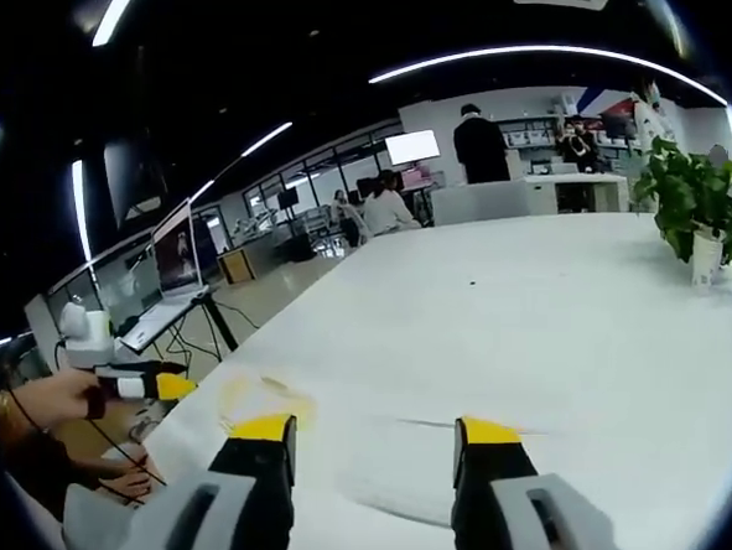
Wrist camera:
The range offset of the spot at pixel x=320, y=185 beyond the spot at pixel x=394, y=82 is 1.85 metres.
The depth of the smooth white table seen at x=570, y=311 is 0.31 metres.
In this image, the depth of the spot at pixel x=503, y=440 is roughly 0.07 metres.
The spot at pixel x=263, y=259 lies at roughly 4.49 metres from the camera.
